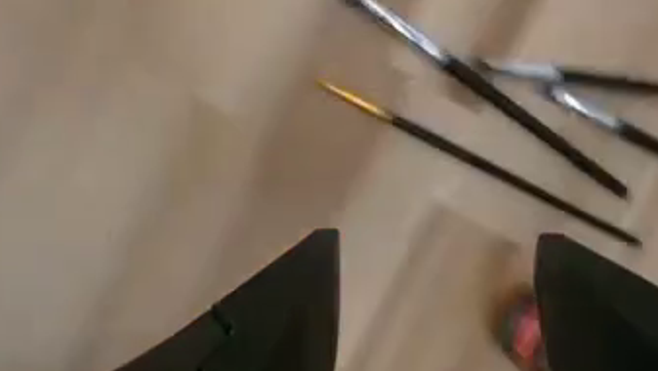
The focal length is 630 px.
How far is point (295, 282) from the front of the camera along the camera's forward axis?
8.6cm

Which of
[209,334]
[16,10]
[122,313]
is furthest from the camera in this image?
[122,313]

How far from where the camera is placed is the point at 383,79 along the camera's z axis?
249mm

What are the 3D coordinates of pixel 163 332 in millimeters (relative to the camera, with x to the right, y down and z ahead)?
(-64, 57, 254)

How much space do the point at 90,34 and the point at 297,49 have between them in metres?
0.075

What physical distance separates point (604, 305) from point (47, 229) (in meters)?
0.216

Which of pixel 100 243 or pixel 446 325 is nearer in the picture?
pixel 100 243

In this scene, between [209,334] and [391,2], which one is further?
[391,2]

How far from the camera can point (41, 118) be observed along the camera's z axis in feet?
0.777

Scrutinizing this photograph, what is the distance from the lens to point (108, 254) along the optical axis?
24.7 cm

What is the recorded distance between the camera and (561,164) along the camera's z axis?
0.263m

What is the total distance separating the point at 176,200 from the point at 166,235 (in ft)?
0.046

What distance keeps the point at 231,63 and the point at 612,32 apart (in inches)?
6.25

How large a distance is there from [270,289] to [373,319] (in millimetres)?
186

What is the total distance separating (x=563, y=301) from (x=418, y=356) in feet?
0.613

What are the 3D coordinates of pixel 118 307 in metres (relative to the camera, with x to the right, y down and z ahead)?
(-0.080, 0.046, 0.250)

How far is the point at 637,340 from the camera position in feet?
0.227

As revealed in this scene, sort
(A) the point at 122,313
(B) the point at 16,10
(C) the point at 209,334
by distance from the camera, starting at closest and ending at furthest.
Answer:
(C) the point at 209,334 → (B) the point at 16,10 → (A) the point at 122,313

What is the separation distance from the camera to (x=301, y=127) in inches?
9.77

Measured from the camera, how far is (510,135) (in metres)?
0.259

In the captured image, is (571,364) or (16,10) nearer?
(571,364)

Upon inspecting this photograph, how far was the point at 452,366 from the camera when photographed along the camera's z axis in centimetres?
27.1

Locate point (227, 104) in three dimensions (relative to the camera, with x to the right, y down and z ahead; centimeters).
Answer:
(-3.8, -3.1, 24.4)
